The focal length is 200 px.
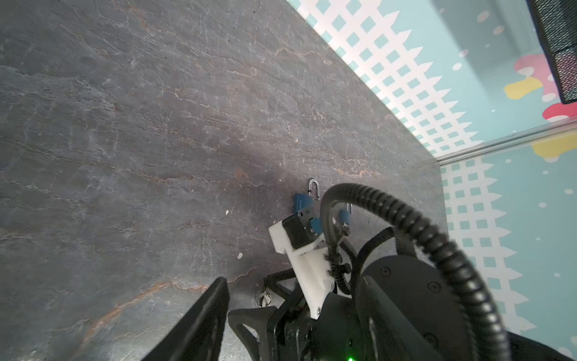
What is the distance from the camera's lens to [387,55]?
0.60 m

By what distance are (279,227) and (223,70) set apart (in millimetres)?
276

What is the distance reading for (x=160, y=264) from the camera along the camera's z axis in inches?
9.05

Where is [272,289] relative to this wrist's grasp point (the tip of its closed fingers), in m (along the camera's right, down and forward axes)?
(-0.028, 0.103, 0.193)

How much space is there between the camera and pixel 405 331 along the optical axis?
0.209 ft

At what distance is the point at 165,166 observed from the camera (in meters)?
0.26

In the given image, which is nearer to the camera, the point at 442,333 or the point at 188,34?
the point at 442,333

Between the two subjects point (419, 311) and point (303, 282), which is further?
point (303, 282)

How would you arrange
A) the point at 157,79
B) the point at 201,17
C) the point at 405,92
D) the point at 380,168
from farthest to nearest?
the point at 405,92 → the point at 380,168 → the point at 201,17 → the point at 157,79

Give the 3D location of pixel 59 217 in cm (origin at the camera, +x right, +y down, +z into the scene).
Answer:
(-22.5, 3.9, 19.4)

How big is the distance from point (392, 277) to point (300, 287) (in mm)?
112

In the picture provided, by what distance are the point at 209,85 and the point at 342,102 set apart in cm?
34.6

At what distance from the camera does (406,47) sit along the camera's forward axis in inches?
22.52

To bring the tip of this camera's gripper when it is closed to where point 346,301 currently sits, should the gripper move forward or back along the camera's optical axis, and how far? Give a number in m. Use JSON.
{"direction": "forward", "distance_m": 0.104}

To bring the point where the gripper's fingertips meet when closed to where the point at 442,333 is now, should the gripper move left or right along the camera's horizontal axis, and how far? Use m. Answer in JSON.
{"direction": "right", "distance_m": 0.080}

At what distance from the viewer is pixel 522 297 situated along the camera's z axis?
0.58 meters

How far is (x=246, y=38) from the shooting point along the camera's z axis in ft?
1.29

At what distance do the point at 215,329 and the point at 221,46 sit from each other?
1.288 ft

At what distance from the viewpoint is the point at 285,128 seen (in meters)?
0.40

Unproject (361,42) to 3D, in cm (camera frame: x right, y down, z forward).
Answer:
(20.2, -35.7, 58.6)

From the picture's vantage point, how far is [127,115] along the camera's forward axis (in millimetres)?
247

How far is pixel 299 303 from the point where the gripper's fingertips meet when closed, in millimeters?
125

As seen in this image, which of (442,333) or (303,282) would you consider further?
(303,282)

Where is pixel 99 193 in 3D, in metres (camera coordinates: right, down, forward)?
(-0.206, 0.019, 0.215)

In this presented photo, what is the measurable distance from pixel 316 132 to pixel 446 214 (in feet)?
2.36

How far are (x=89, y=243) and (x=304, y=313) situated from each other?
8.75 inches

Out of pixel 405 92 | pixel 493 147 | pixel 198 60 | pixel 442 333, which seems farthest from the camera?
pixel 493 147
